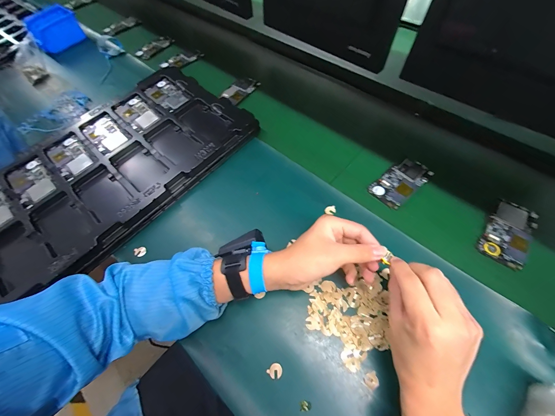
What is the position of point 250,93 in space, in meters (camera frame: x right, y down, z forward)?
(-0.068, -0.294, 0.627)

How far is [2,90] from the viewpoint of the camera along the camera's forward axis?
0.69m

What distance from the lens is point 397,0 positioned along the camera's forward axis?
46.5cm

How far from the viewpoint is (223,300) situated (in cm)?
33.2

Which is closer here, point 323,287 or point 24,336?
point 24,336

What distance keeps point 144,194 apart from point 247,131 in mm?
238

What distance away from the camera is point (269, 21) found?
2.287ft

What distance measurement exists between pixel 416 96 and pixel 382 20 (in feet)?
0.59

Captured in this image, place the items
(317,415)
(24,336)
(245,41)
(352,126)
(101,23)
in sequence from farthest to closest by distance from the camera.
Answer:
1. (101,23)
2. (245,41)
3. (352,126)
4. (317,415)
5. (24,336)

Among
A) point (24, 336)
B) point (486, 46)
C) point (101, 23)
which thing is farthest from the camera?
point (101, 23)

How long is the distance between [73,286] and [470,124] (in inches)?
32.26

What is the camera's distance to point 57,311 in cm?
26.5

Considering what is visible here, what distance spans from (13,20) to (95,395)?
1372mm

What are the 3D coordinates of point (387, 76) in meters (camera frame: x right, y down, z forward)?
(0.253, -0.303, 0.564)

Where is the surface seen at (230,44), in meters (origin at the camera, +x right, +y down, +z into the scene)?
(-0.150, -0.519, 0.777)

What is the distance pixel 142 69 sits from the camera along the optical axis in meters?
0.64

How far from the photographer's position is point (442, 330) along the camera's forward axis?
222 millimetres

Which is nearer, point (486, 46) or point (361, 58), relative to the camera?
point (486, 46)

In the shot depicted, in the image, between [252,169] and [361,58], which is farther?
[361,58]

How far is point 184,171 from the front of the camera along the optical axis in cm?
46.5

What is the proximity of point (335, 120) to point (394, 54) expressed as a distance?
20.9 cm

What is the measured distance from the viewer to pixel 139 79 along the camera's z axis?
60.7 centimetres

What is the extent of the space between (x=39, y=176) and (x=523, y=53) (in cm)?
87.2
